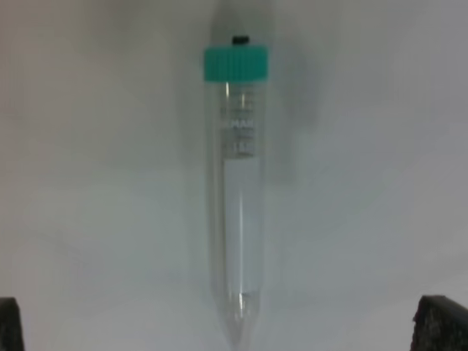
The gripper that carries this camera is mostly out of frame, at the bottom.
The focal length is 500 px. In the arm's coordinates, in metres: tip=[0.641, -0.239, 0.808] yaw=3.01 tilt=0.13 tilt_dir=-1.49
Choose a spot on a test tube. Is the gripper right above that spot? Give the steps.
Test tube: at (237, 210)
Going straight down, the gripper lands at: (214, 227)
Gap right in the picture ≈ 0.009 m
Gap up in the picture ≈ 0.007 m
Picture right, in the arm's axes = (cos(yaw), sin(yaw)) = (cos(3.01), sin(3.01)) = (-0.991, 0.131)
Picture up, in the arm's axes = (-sin(yaw), cos(yaw)) = (-0.131, -0.991)
Move = gap right × picture right + gap up × picture up = 0.009 × (-0.991, 0.131) + 0.007 × (-0.131, -0.991) = (-0.010, -0.006) m
New position = tip + move = (0.641, -0.239) + (-0.010, -0.006) = (0.631, -0.245) m
Distance to move = √((-0.010)² + (-0.006)²) = 0.012 m
Lined up (within 0.02 m)? 0.012 < 0.02, so yes
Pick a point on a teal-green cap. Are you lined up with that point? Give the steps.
Teal-green cap: at (235, 64)
Going straight down, the gripper lands at: (214, 227)
Gap right in the picture ≈ 0.007 m
Gap up in the picture ≈ 0.062 m
Picture right, in the arm's axes = (cos(yaw), sin(yaw)) = (cos(3.01), sin(3.01)) = (-0.991, 0.131)
Picture up, in the arm's axes = (-sin(yaw), cos(yaw)) = (-0.131, -0.991)
Move = gap right × picture right + gap up × picture up = 0.007 × (-0.991, 0.131) + 0.062 × (-0.131, -0.991) = (-0.015, -0.061) m
New position = tip + move = (0.641, -0.239) + (-0.015, -0.061) = (0.626, -0.300) m
Distance to move = √((-0.015)² + (-0.061)²) = 0.063 m
Lined up (within 0.02 m)? 0.063 ≥ 0.02, so no
